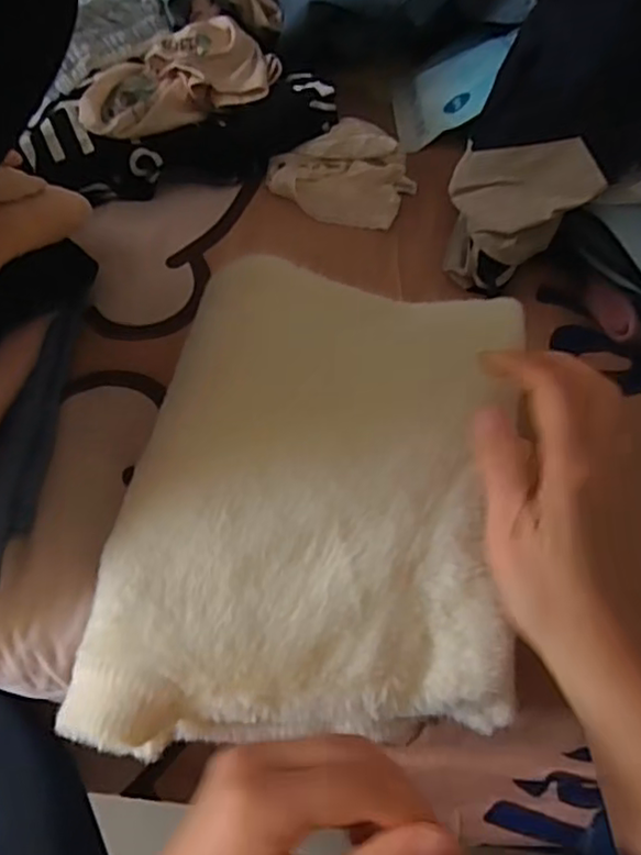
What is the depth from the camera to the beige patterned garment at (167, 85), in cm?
62.1
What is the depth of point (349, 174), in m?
0.597
